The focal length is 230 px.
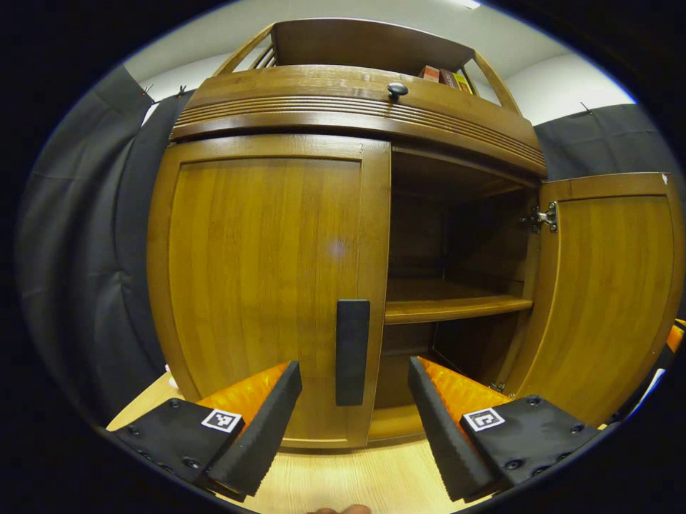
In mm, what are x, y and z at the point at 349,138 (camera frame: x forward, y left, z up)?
(220, -5, 148)

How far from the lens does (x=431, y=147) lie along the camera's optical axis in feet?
0.764

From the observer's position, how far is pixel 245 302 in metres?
0.223

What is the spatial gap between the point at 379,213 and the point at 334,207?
1.91 inches

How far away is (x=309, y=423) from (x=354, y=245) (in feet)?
0.952

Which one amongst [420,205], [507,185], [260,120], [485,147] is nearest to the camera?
[260,120]

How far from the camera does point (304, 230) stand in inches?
8.90

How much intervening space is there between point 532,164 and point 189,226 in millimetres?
481

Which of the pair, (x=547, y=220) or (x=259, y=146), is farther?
(x=547, y=220)

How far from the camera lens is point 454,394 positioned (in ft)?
0.286

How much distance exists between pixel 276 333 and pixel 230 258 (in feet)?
0.341

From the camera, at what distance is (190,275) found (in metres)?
0.211

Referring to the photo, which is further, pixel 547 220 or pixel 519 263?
pixel 519 263

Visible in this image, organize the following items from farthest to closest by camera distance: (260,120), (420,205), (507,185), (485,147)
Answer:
(420,205)
(507,185)
(485,147)
(260,120)

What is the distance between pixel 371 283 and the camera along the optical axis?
237 millimetres

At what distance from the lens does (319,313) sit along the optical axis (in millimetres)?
233

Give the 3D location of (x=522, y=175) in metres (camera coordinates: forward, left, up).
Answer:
(0.251, -0.276, 0.147)

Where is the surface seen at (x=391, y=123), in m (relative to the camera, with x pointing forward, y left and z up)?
(0.215, -0.053, 0.174)

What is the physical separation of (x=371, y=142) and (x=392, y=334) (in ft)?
1.909

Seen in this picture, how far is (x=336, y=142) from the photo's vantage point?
21.9cm

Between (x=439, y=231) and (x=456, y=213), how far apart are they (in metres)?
0.079

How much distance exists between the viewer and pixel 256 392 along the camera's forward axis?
0.317 ft

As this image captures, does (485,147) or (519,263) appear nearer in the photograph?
(485,147)
